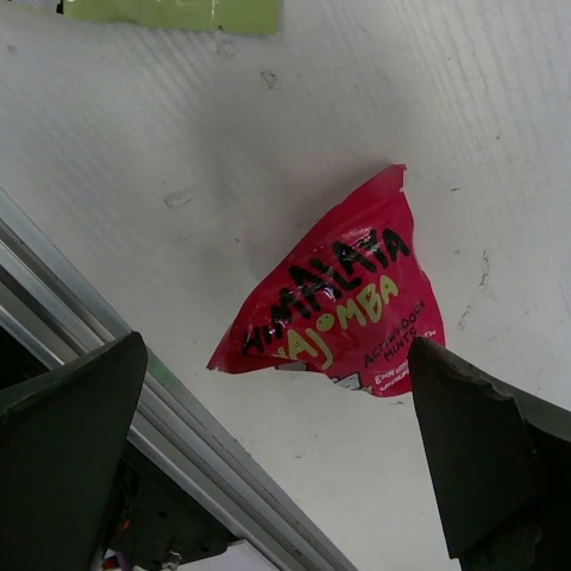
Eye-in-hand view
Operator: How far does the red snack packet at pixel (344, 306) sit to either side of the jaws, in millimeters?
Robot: It's 23 millimetres right.
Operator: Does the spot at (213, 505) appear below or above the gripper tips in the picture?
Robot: The spot at (213, 505) appears below the gripper tips in the picture.
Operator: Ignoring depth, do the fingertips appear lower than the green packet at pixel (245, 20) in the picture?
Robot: Yes.
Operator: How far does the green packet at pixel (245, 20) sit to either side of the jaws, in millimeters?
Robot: It's 8 millimetres left.
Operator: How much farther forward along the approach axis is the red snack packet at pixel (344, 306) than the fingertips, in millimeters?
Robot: Roughly 14 millimetres.
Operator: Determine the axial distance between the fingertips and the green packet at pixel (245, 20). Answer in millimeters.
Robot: Roughly 63 millimetres ahead of the tips.
